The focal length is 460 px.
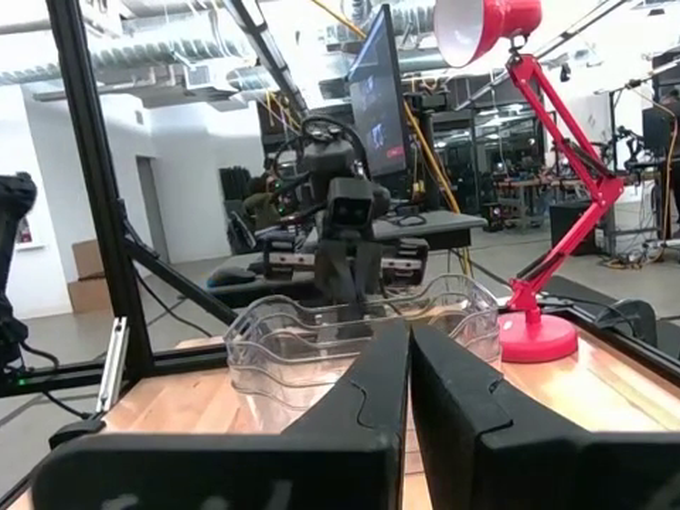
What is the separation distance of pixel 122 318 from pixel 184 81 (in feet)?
16.226

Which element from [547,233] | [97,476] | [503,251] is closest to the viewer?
[97,476]

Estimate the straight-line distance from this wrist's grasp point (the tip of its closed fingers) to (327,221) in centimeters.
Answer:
41.8

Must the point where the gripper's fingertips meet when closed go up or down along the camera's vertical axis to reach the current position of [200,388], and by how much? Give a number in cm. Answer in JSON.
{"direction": "down", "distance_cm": 18.1}

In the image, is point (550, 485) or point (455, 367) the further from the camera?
point (455, 367)

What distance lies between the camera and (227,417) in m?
0.592

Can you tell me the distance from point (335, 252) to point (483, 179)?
17.558ft

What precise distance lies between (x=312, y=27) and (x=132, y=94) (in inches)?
95.78

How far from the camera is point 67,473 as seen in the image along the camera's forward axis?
36mm

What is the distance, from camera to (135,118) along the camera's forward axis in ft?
18.321

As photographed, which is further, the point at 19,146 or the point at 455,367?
the point at 19,146

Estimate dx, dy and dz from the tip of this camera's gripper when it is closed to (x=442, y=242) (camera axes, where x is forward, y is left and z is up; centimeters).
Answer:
(100.8, -23.5, 4.9)

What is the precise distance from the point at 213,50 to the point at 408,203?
365.1 cm

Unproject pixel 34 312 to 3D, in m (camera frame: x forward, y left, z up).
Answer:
(5.033, 3.221, -0.607)

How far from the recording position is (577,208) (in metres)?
4.140

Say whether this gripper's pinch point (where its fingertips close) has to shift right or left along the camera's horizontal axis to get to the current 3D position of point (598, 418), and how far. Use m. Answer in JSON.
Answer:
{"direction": "right", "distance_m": 0.253}

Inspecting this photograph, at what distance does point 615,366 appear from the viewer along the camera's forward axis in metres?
0.565

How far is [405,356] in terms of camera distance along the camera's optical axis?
0.083 metres

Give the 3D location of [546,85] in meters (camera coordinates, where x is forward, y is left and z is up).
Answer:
(0.638, -0.294, 0.241)

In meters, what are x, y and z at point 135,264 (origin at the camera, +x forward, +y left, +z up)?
(0.778, 0.336, -0.015)

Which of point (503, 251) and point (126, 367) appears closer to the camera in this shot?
point (126, 367)

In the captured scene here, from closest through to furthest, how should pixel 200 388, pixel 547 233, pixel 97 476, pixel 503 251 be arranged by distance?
pixel 97 476 → pixel 200 388 → pixel 503 251 → pixel 547 233

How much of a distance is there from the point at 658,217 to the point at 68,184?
5852 millimetres

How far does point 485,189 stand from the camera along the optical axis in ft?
17.978

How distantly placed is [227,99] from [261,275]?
4.887 meters

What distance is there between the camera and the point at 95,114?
725 mm

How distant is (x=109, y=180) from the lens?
0.744m
